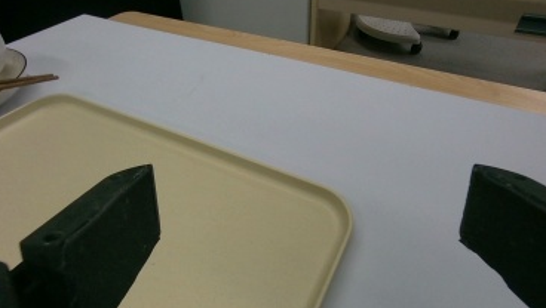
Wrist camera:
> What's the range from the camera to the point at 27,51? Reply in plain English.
The distance from the camera to the point at 27,51 is 0.502 m.
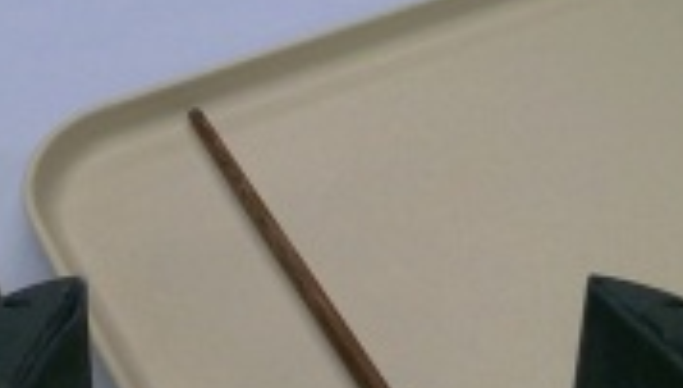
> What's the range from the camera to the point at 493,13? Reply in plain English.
The distance from the camera to the point at 493,13 is 0.319 m.
